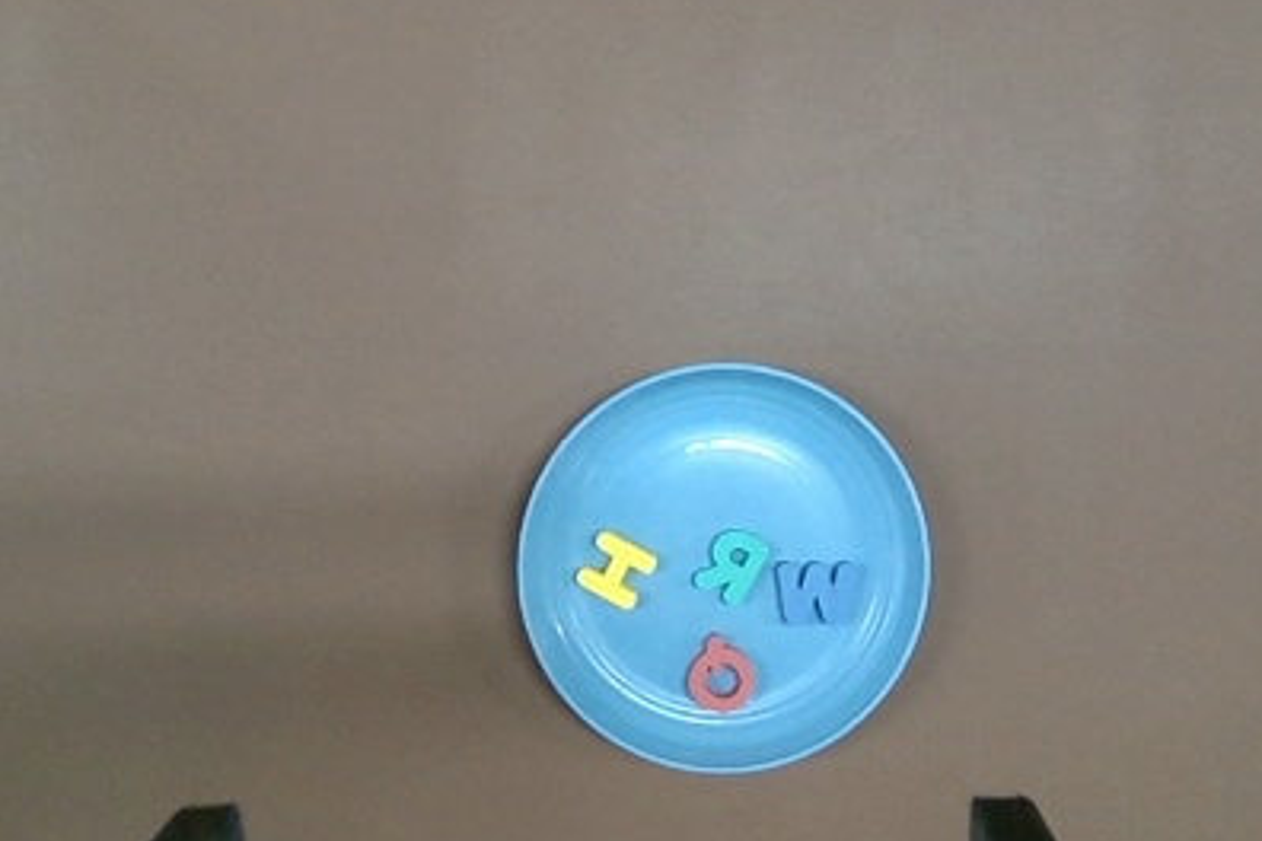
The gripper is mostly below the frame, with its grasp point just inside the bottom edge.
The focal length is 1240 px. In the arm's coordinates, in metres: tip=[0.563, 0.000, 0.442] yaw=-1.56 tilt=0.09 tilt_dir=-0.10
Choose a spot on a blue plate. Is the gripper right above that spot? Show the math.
Blue plate: pixel (725, 562)
Spot straight below the gripper: (653, 469)
Gap right in the image: about 0.035 m
Gap up in the image: about -0.045 m
Image right, in the arm's axes = (cos(yaw), sin(yaw)) = (cos(-1.56), sin(-1.56)) = (0.011, -1.000)
Image up, in the arm's axes = (-sin(yaw), cos(yaw)) = (1.000, 0.011)
Move = gap right * image right + gap up * image up = 0.035 * (0.011, -1.000) + (-0.045) * (1.000, 0.011) = (-0.045, -0.035) m
New position = tip + move = (0.563, 0.000) + (-0.045, -0.035) = (0.518, -0.035) m
Distance to move = sqrt((-0.045)^2 + (-0.035)^2) = 0.057 m
Lined up (within 0.02 m)? 0.057 >= 0.02, so no
